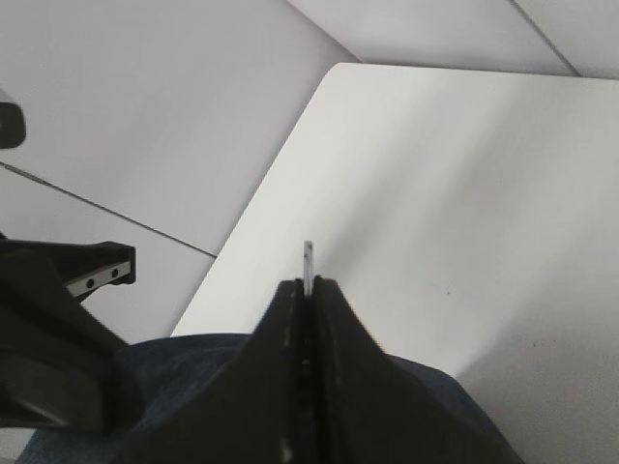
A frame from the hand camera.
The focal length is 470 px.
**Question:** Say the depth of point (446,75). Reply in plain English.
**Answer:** Approximately 0.447m.

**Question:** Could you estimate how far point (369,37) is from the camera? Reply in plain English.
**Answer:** 0.553m or so.

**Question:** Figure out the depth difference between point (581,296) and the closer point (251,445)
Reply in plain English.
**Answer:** 0.191m more distance.

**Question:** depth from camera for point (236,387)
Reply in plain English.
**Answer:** Somewhere near 0.074m.

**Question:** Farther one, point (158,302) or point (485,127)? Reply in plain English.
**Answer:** I'd go with point (158,302).

